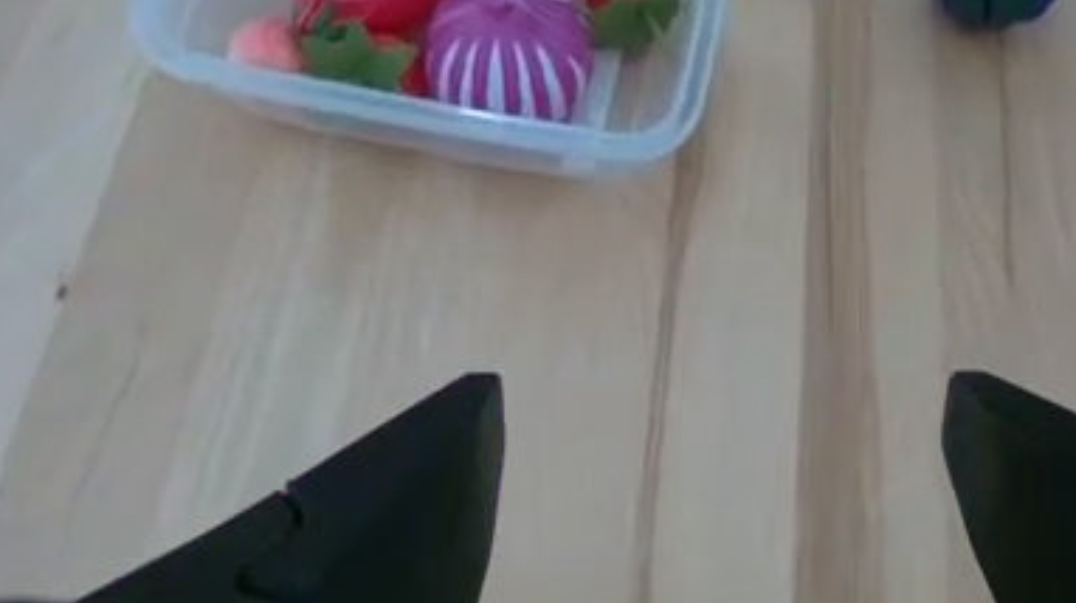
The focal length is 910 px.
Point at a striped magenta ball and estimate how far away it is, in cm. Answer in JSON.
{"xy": [511, 54], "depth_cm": 28.2}
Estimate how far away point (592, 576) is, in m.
0.27
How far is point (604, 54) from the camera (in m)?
0.33
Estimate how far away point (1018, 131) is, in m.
0.34
